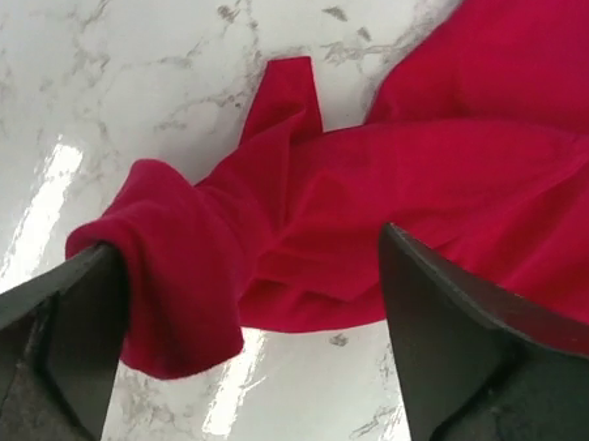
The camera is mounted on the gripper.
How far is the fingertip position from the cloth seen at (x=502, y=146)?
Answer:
7.2 in
